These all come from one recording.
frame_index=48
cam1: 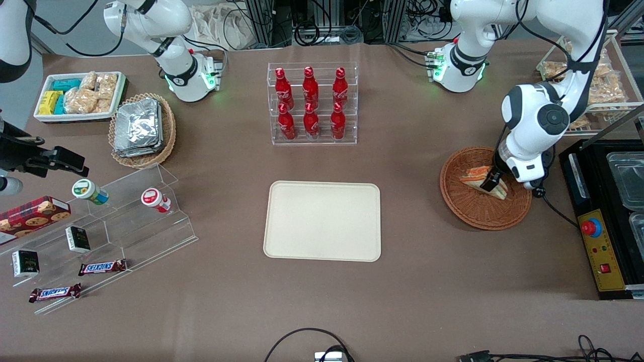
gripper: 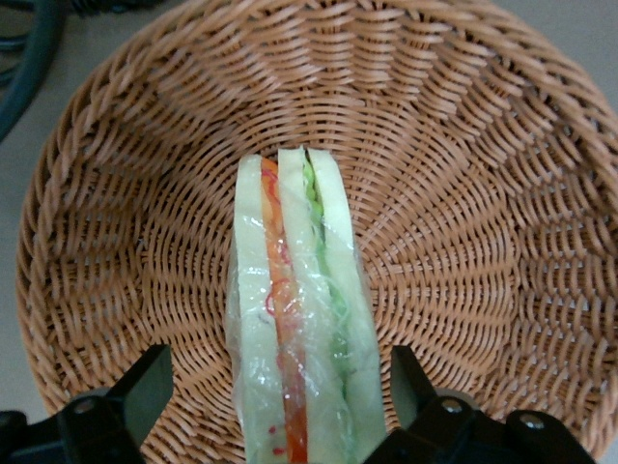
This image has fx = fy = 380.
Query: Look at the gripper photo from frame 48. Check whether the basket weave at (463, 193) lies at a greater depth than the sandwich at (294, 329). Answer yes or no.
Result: Yes
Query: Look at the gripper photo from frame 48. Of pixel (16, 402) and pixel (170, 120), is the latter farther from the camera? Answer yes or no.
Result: No
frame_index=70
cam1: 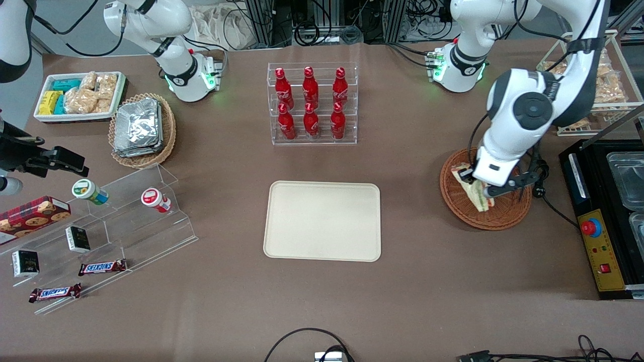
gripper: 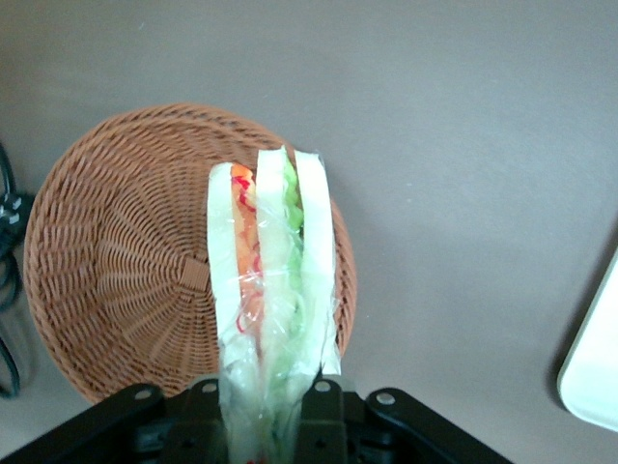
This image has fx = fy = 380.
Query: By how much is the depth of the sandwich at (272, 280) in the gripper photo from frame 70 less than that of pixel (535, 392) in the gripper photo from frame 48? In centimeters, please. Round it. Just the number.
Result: 6
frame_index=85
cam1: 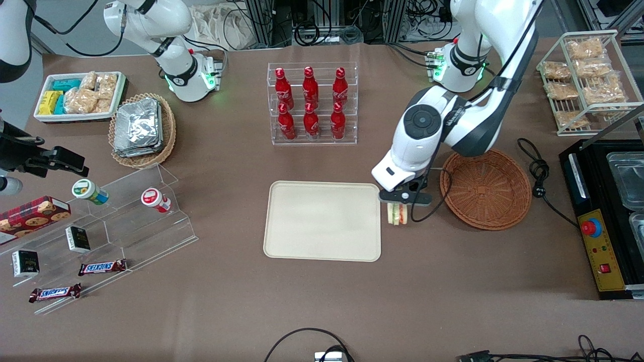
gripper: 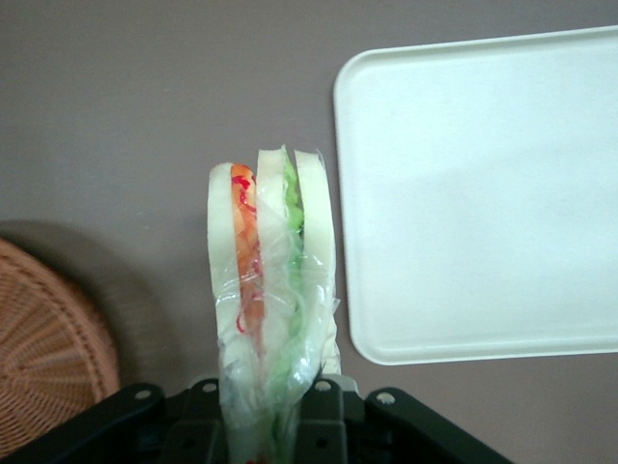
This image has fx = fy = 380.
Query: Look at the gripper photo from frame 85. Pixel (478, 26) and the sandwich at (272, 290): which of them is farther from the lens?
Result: pixel (478, 26)
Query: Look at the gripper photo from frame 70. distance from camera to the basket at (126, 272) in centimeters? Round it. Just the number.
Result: 36
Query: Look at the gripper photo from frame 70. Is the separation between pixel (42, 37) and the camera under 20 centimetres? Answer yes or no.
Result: No
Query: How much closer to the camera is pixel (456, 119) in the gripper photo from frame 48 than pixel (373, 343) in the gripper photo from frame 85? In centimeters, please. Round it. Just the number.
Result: 15
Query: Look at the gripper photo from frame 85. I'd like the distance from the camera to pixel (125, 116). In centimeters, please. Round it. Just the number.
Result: 33
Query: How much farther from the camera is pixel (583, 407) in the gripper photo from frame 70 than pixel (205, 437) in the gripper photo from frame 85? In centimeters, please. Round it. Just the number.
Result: 25
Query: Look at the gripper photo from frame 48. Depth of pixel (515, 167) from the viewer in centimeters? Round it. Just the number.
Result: 19
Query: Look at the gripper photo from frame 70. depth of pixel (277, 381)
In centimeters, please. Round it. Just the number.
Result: 12
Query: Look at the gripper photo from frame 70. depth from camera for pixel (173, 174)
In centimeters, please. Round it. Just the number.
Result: 34
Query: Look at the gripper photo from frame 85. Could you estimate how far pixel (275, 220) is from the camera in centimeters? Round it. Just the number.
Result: 15
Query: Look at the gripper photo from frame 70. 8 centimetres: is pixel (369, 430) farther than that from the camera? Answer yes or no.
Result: Yes
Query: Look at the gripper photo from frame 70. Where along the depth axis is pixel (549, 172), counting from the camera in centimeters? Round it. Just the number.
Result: 32
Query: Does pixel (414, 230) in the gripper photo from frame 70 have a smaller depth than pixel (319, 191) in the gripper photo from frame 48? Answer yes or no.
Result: No
